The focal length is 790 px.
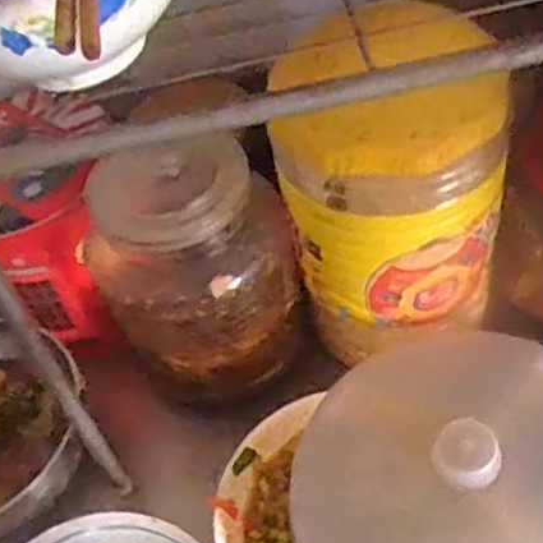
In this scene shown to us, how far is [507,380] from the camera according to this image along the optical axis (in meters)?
0.504

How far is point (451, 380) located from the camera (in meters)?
0.505

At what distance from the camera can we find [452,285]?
53.4 centimetres

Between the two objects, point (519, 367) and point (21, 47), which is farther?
point (519, 367)

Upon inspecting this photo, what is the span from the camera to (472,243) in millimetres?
510

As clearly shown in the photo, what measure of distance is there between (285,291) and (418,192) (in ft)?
0.466

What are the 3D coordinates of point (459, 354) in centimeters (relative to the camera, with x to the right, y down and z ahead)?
(12.5, 5.5, 51.9)

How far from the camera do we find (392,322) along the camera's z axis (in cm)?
55.0

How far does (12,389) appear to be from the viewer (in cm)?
58.5

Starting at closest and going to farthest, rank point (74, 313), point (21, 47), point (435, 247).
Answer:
point (21, 47) → point (435, 247) → point (74, 313)

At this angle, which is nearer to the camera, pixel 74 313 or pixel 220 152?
pixel 220 152

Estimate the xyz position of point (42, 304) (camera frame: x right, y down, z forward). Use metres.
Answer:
(-0.184, 0.027, 0.643)

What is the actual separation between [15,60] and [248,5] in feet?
0.571

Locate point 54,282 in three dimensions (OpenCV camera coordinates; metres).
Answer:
(-0.168, 0.009, 0.619)

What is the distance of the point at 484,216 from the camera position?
50.6 centimetres

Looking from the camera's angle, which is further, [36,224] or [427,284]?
[36,224]

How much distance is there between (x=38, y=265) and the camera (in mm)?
609

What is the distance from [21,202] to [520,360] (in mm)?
364

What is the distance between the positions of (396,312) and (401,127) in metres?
0.149

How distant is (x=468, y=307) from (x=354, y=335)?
84 mm

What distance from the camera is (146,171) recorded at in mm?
509

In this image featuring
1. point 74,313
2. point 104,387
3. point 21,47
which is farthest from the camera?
point 104,387

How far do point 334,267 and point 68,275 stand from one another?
8.43 inches
